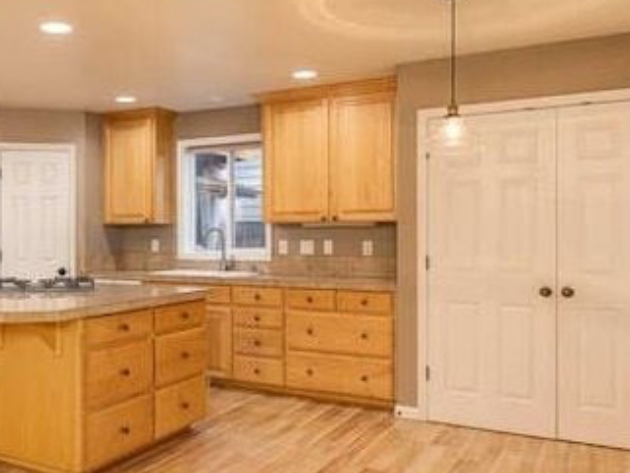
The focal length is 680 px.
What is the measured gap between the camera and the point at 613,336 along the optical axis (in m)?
4.30

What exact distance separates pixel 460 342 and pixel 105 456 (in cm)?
243

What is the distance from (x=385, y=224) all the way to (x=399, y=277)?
785mm

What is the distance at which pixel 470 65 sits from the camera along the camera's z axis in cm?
462

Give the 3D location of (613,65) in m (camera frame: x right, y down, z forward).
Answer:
(1.65, -0.96, 4.29)

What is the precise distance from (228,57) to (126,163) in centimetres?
211

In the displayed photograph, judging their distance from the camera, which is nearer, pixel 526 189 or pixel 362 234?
pixel 526 189

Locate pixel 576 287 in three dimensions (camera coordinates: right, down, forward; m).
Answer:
(1.50, 0.31, 4.36)

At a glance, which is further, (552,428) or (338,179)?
(338,179)

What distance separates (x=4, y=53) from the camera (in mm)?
4082

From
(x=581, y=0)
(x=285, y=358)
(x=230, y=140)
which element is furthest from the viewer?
(x=230, y=140)

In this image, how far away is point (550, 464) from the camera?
3943mm

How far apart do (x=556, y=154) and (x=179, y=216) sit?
3.30 metres

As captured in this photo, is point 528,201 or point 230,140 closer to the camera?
point 528,201

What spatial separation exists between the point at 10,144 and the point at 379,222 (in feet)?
10.7

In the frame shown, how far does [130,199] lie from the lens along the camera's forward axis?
241 inches

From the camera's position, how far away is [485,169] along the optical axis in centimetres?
459

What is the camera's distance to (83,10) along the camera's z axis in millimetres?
3395

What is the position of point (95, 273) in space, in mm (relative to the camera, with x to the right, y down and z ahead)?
(-2058, 347, 6153)

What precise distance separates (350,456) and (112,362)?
1.45 metres

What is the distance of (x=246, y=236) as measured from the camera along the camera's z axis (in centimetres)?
617

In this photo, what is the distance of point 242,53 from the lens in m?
4.36

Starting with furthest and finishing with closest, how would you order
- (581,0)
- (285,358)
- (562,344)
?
(285,358)
(562,344)
(581,0)
